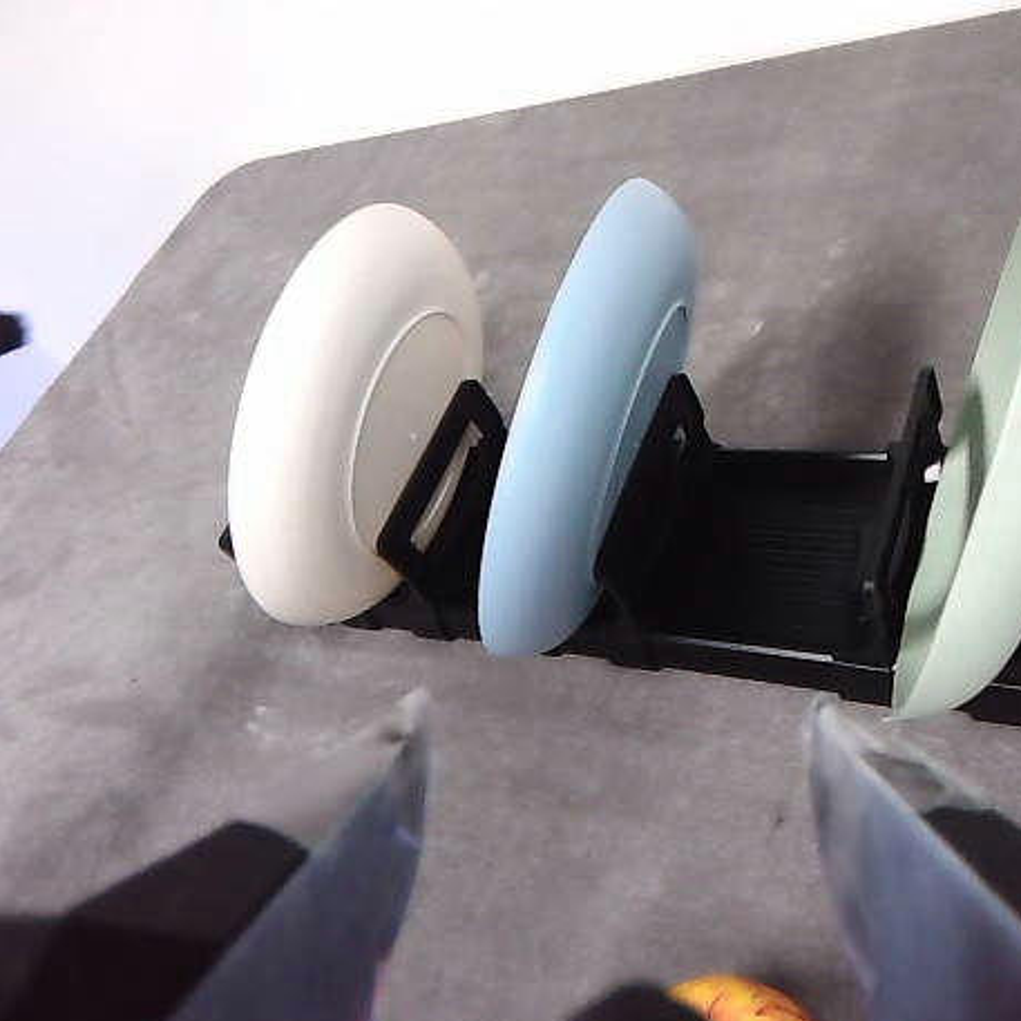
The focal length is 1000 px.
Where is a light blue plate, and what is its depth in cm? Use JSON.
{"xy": [608, 358], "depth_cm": 32.6}
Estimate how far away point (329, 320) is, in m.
0.384
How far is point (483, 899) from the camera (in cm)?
41.9
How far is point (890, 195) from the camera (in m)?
0.573
